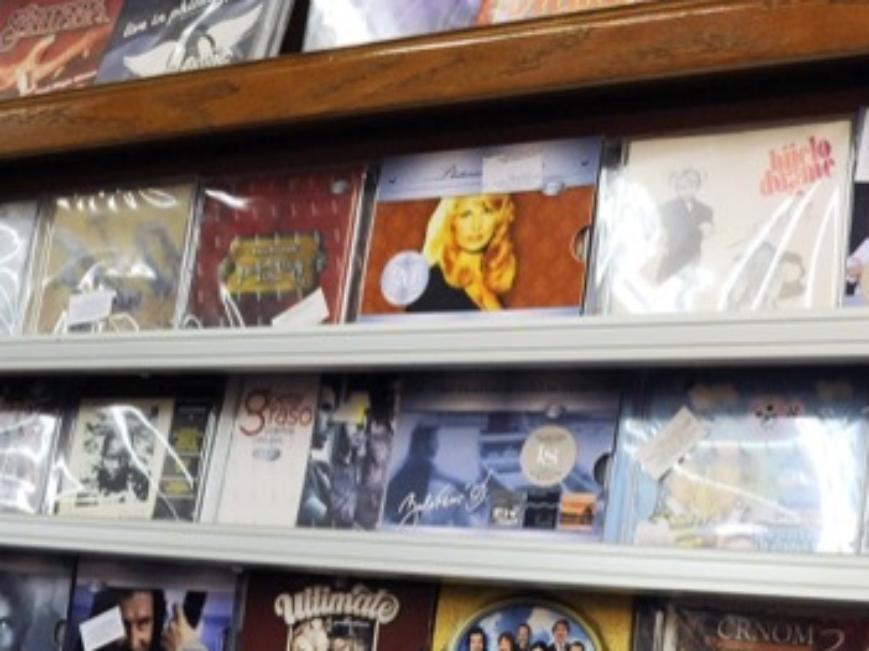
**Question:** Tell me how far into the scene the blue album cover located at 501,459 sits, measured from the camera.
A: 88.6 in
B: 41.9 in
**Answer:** B

